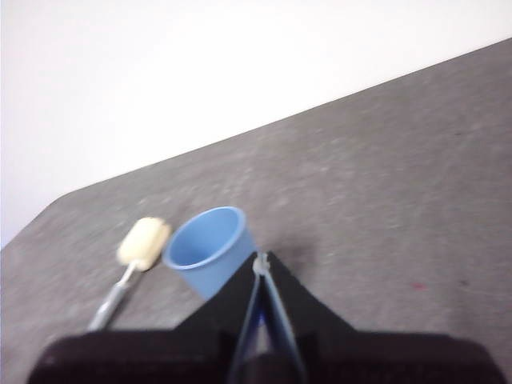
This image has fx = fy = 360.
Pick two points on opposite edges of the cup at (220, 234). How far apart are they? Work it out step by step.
Physical size ≈ 7.8 cm
Edges: (182, 276), (242, 212)
Apparent size = √((242 - 182)² + (276 - 212)²) = 88 px
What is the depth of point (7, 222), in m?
1.029
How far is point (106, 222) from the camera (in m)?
0.737
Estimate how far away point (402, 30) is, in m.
0.664
